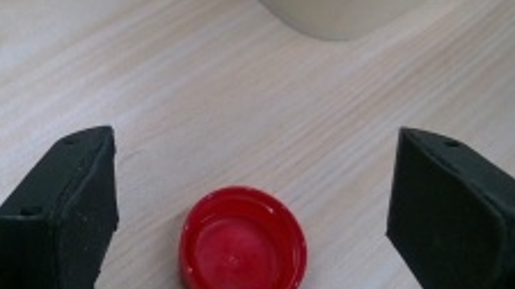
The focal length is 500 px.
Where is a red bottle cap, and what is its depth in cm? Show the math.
Position in the image: (243, 248)
Edge pixels: (179, 252), (305, 252)
Span in the image = 305 - 179 = 126 px
Actual span ~ 3.3 cm
Distance = focal length * actual span / span in the image = 500 * 3.3 / 126 = 13.1 cm
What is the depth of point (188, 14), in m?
0.176
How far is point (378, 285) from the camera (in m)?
0.139
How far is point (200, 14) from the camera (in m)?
0.177
